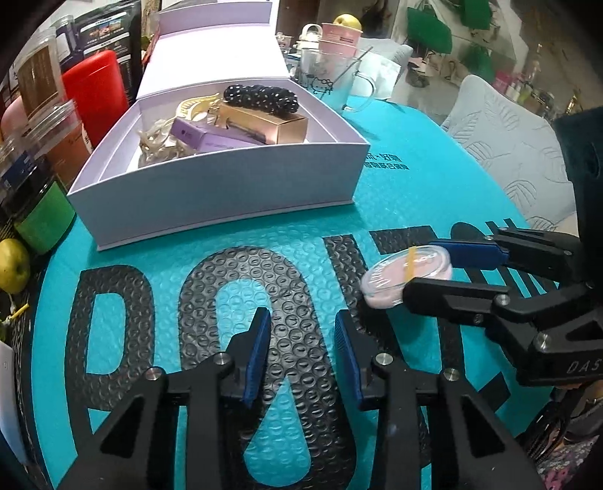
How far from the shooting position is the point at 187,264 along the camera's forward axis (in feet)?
0.458

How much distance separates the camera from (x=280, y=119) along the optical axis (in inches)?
7.51

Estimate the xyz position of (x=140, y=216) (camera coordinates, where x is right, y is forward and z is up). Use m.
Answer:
(-0.109, 0.130, 0.026)

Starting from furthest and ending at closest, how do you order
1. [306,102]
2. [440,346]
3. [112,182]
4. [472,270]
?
[306,102] > [472,270] > [440,346] > [112,182]

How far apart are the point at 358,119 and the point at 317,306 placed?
1.095 ft

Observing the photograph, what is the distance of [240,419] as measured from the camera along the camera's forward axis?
0.092 metres

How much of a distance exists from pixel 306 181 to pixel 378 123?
0.278 meters

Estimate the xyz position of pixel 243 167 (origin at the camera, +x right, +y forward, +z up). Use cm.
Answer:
(-3.5, 13.3, 5.4)

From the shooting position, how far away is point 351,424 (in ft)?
0.313

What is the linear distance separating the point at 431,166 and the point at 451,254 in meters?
0.209

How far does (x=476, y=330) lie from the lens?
133 mm

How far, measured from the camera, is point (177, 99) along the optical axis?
0.229 m

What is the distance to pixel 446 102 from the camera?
149.3 centimetres

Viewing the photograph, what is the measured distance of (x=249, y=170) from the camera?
5.39 inches

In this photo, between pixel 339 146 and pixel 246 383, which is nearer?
pixel 246 383

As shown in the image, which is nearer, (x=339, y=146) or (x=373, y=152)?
(x=339, y=146)

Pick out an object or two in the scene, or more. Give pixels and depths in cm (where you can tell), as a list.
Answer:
- open white box (226, 195): 14.6 cm
- red canister (95, 94)
- black studded hair clip (261, 97): 19.6 cm
- green apple (13, 263)
- purple box (210, 137): 13.5 cm
- gold box (264, 121): 19.1 cm

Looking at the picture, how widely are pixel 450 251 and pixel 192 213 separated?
0.173 m
